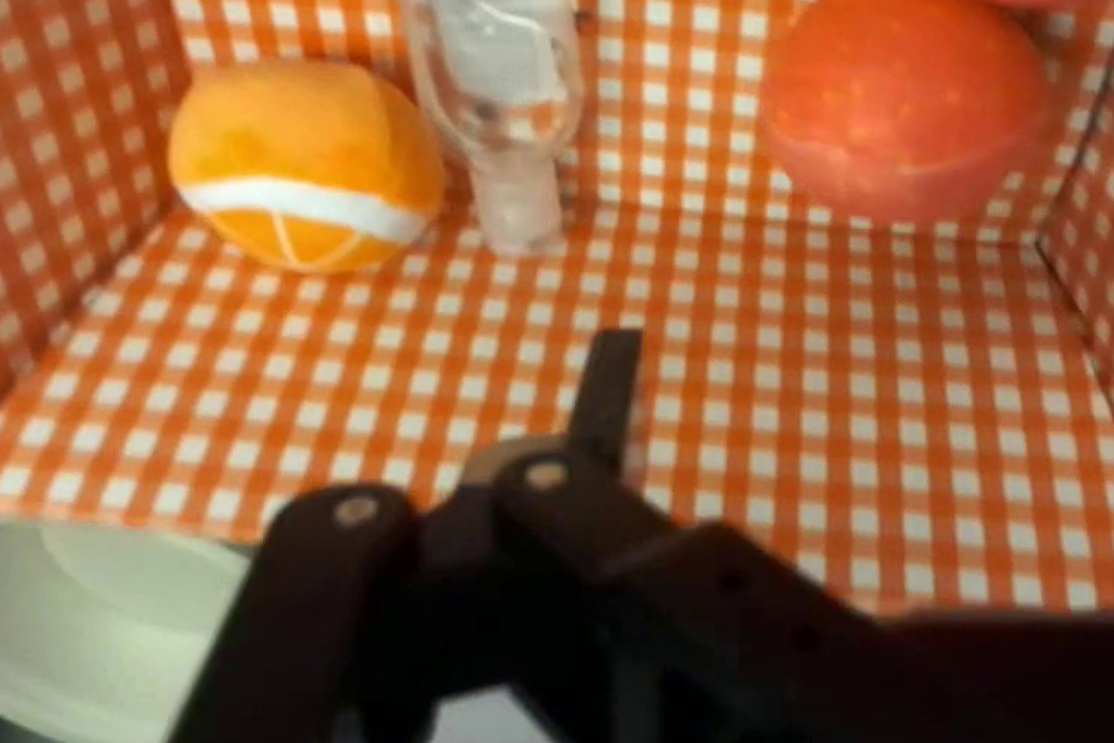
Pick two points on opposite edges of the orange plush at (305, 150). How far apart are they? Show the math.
Actual size ≈ 4.5 cm
Edges: (305, 61), (305, 272)
Size in the image = 272 - 61 = 211 px
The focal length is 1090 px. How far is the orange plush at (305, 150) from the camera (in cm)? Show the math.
Distance = focal length × actual size / size in the image = 1090 × 4.5 / 211 = 23.2 cm
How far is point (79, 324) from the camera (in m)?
0.23
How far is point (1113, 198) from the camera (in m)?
0.24
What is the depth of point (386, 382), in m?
0.23
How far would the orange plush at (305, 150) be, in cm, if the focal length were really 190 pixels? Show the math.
Distance = focal length × actual size / size in the image = 190 × 4.5 / 211 = 4.1 cm
